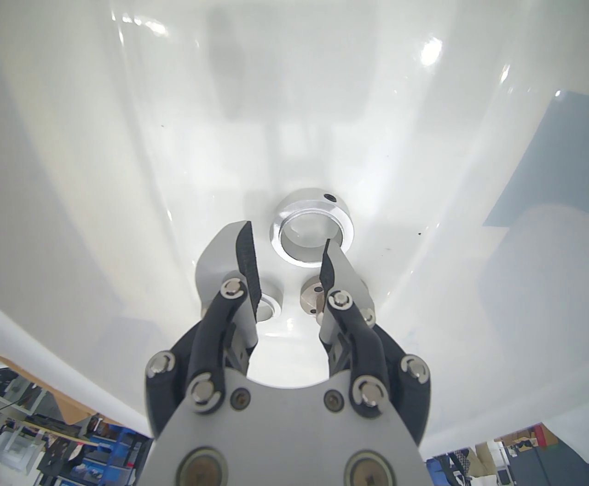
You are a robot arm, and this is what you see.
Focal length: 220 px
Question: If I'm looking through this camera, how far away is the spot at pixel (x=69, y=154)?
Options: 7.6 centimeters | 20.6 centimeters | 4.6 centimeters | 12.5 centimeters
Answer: 12.5 centimeters

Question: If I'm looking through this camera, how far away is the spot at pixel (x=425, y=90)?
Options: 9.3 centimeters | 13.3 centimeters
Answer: 9.3 centimeters

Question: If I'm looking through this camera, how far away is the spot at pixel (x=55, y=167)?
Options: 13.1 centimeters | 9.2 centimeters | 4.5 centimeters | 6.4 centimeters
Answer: 13.1 centimeters

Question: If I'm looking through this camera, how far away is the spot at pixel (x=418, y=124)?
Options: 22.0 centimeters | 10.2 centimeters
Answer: 10.2 centimeters

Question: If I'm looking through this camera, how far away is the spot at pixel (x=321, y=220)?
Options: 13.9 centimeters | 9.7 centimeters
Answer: 13.9 centimeters

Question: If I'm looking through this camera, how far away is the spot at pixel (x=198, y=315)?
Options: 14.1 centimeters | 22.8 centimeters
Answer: 22.8 centimeters

